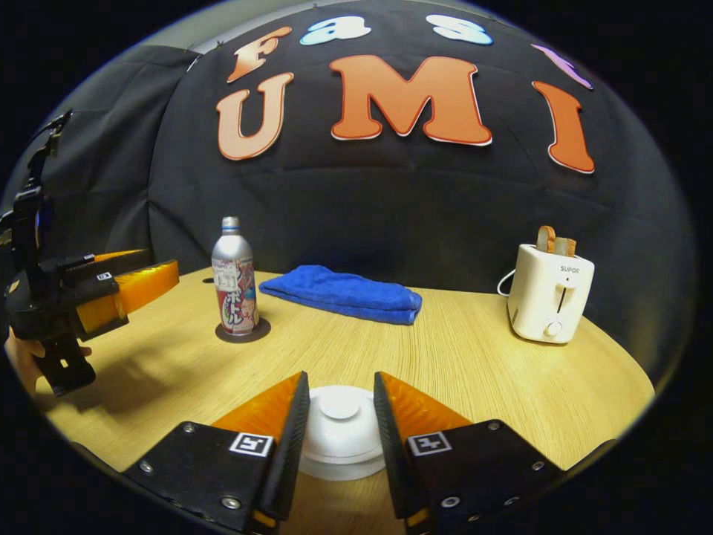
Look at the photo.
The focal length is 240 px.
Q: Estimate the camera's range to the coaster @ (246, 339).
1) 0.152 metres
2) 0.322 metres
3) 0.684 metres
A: 2
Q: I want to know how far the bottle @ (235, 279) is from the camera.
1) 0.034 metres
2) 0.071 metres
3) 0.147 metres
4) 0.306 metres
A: 4
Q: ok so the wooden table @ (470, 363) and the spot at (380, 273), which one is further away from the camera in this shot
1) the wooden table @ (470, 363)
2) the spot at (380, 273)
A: 2
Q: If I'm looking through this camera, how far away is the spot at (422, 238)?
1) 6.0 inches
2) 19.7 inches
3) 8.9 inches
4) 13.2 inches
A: 2
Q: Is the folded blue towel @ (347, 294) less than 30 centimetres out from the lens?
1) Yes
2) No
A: 2
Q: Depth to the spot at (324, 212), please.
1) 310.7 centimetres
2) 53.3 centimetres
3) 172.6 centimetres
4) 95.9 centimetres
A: 2
